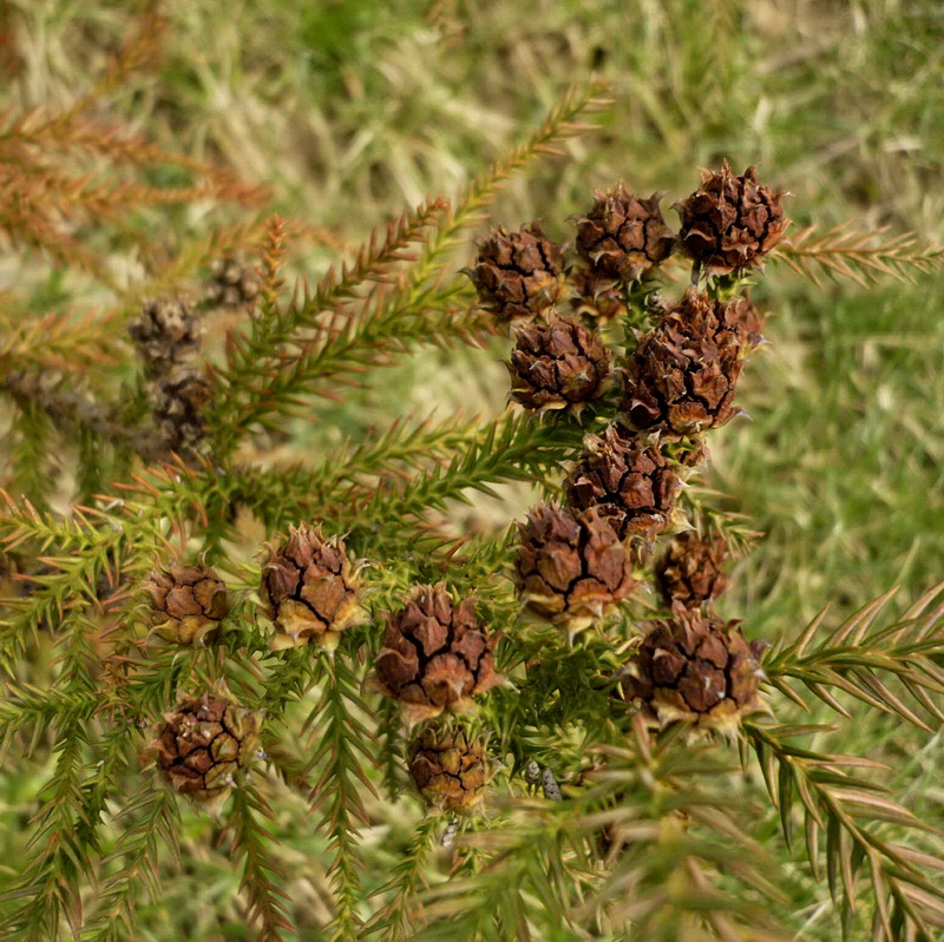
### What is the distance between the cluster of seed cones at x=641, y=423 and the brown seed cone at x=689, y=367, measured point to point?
1.1 cm

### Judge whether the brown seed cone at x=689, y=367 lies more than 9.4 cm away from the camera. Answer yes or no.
Yes

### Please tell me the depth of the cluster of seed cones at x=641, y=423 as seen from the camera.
21.0 cm

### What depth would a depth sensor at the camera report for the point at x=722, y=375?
20.7 cm

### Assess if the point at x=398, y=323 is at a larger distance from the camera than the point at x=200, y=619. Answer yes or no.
Yes

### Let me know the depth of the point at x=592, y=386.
21.9 cm

